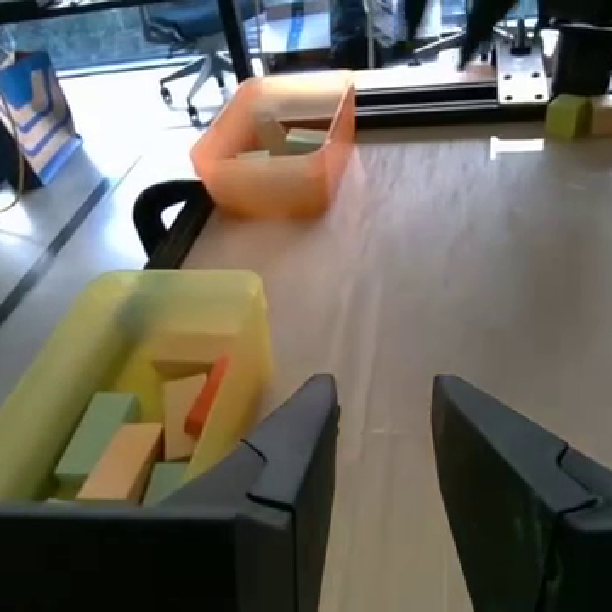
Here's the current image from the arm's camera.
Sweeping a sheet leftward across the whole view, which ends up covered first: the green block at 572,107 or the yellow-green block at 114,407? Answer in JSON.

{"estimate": "the green block"}

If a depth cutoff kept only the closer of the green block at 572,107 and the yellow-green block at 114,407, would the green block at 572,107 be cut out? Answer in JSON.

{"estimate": "yes"}

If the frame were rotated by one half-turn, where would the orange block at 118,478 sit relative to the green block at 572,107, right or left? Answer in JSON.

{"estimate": "right"}

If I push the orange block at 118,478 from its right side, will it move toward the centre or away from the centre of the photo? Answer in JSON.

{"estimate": "away from the centre"}

